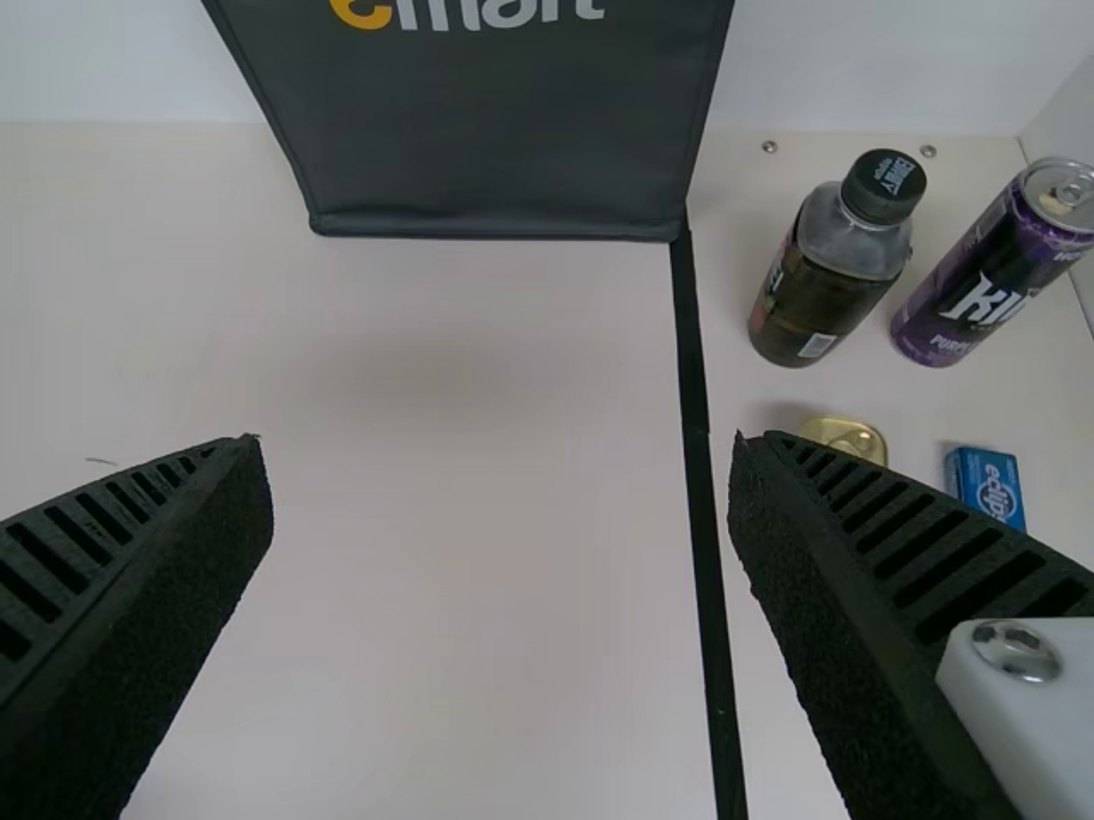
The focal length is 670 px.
Input: What's the depth to the bottle at (845, 251)?
Output: roughly 15.2 inches
Input: Could you tell me how far apart the small blue box at (982, 477) and the black strip at (686, 315) really are?
Output: roughly 9.0 inches
Input: the bottle at (845, 251) how wide
Output: roughly 2.7 inches
Input: Please report the distance between the lens and the small blue box.
Output: roughly 17.0 inches
Input: What's the distance from my viewpoint to the black strip at (686, 315)?
Output: roughly 20.4 inches
